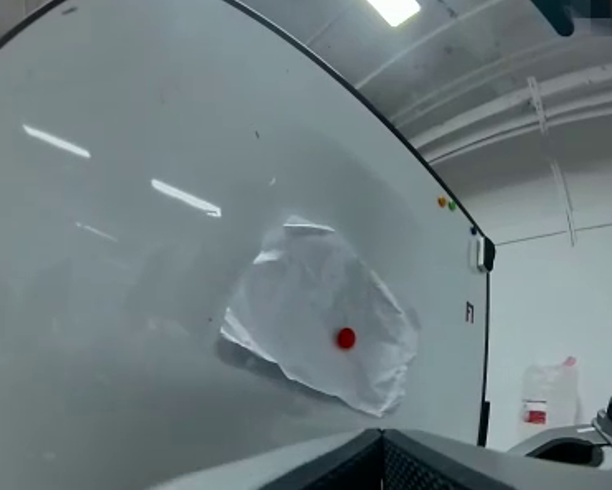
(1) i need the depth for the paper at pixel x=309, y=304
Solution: 324 millimetres
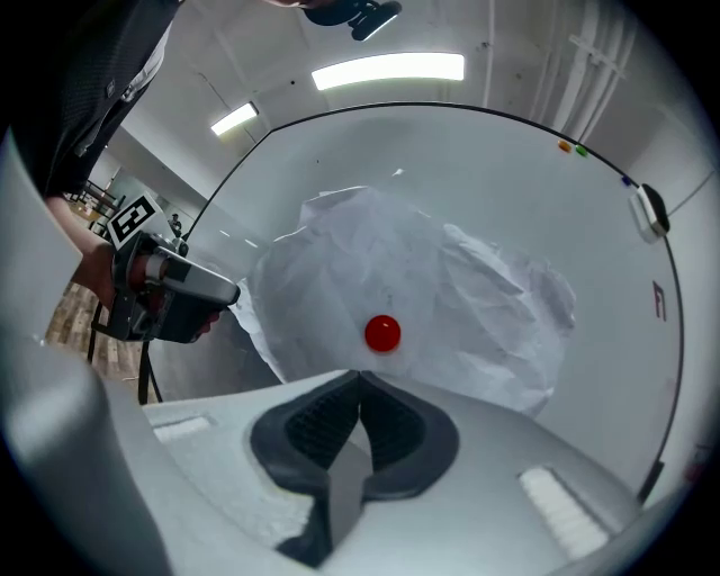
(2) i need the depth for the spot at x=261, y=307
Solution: 167 millimetres
